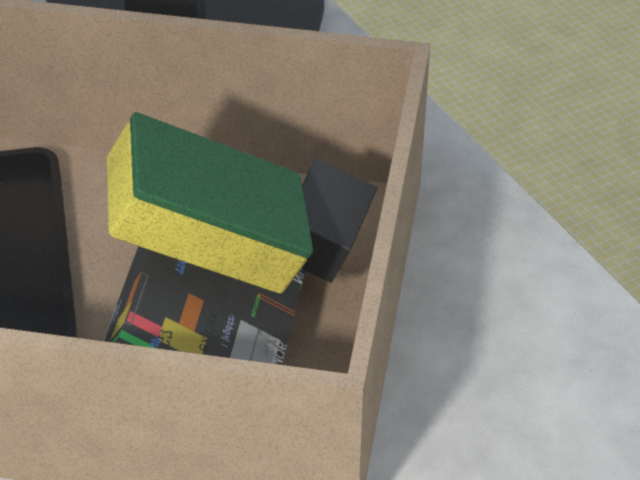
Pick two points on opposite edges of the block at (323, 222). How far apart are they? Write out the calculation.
Actual size ≈ 6.6 cm
Opposite edges: (303, 269), (346, 172)
Size in the image = √((346 - 303)² + (269 - 172)²) = 106 px
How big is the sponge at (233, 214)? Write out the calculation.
Actual size ≈ 12.5 cm
Opposite edges: (107, 167), (311, 244)
Size in the image = √((311 - 107)² + (244 - 167)²) = 218 px
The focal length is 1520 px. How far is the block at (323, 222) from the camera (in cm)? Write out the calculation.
Depth = focal length · actual size / size in the image = 1520 · 6.6 / 106 = 94.6 cm
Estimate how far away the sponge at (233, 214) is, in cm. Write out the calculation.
Depth = focal length · actual size / size in the image = 1520 · 12.5 / 218 = 87.2 cm
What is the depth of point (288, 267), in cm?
86.8
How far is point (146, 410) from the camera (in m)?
0.82
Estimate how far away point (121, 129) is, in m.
1.07
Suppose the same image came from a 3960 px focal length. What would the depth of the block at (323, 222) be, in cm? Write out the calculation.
Depth = focal length · actual size / size in the image = 3960 · 6.6 / 106 = 246.6 cm
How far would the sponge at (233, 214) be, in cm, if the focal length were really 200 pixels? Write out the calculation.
Depth = focal length · actual size / size in the image = 200 · 12.5 / 218 = 11.5 cm
